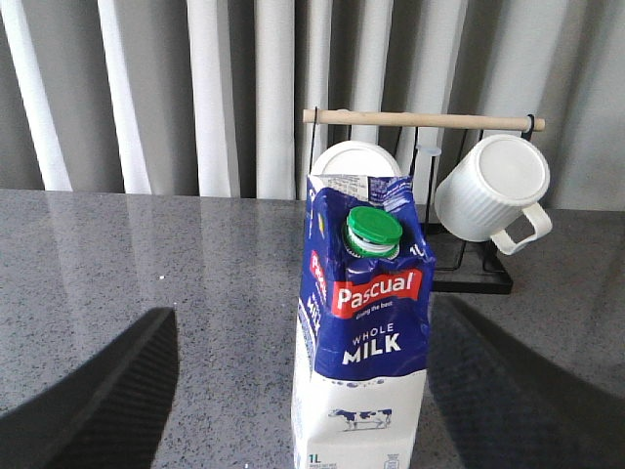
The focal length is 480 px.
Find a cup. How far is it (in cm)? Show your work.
Position in the image: (500, 181)
Edge pixels: (465, 239), (541, 156)
Span in pixels = √((541 − 465)² + (239 − 156)²) = 113 px
True span ≈ 11.3 cm
Depth = focal length × true span / span in pixels = 480 × 11.3 / 113 = 48.0 cm
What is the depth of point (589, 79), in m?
0.64
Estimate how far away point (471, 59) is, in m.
0.64
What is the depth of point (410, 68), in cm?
64.3
